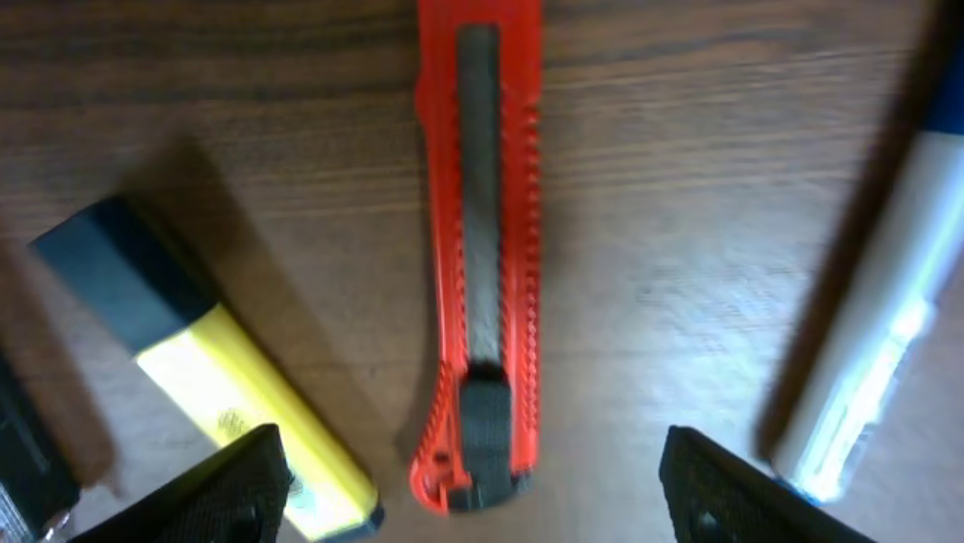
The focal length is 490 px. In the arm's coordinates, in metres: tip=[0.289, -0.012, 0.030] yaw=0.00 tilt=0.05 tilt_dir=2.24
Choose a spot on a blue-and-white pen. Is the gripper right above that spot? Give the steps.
Blue-and-white pen: at (874, 332)
Spot straight below the gripper: (482, 359)
Error right in the image ≈ 0.092 m
Error up in the image ≈ 0.012 m
Image right, in the arm's axes = (cos(yaw), sin(yaw)) = (cos(0.00), sin(0.00)) = (1.000, 0.000)
Image up, in the arm's axes = (-sin(yaw), cos(yaw)) = (0.000, 1.000)
Move = error right × image right + error up × image up = 0.092 × (1.000, 0.000) + 0.012 × (0.000, 1.000) = (0.092, 0.012) m
New position = tip + move = (0.289, -0.012) + (0.092, 0.012) = (0.381, 0.000) m
Distance to move = √(0.092² + 0.012²) = 0.093 m
Lined up (within 0.02 m)? 0.093 ≥ 0.02, so no
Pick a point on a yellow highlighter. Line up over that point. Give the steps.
Yellow highlighter: at (228, 383)
Spot straight below the gripper: (482, 359)
Error right in the image ≈ -0.064 m
Error up in the image ≈ -0.005 m
Image right, in the arm's axes = (cos(yaw), sin(yaw)) = (cos(0.00), sin(0.00)) = (1.000, 0.000)
Image up, in the arm's axes = (-sin(yaw), cos(yaw)) = (0.000, 1.000)
Move = error right × image right + error up × image up = -0.064 × (1.000, 0.000) + (-0.005) × (0.000, 1.000) = (-0.064, -0.005) m
New position = tip + move = (0.289, -0.012) + (-0.064, -0.005) = (0.225, -0.017) m
Distance to move = √((-0.064)² + (-0.005)²) = 0.064 m
Lined up before the move (within 0.02 m)? 0.064 ≥ 0.02, so no
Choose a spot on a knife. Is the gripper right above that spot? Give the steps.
Knife: at (479, 257)
Spot straight below the gripper: (482, 359)
Error right in the image ≈ -0.001 m
Error up in the image ≈ 0.028 m
Image right, in the arm's axes = (cos(yaw), sin(yaw)) = (cos(0.00), sin(0.00)) = (1.000, 0.000)
Image up, in the arm's axes = (-sin(yaw), cos(yaw)) = (0.000, 1.000)
Move = error right × image right + error up × image up = -0.001 × (1.000, 0.000) + 0.028 × (0.000, 1.000) = (-0.001, 0.028) m
New position = tip + move = (0.289, -0.012) + (-0.001, 0.028) = (0.288, 0.016) m
Distance to move = √((-0.001)² + 0.028²) = 0.028 m
Lined up (within 0.02 m)? 0.028 ≥ 0.02, so no
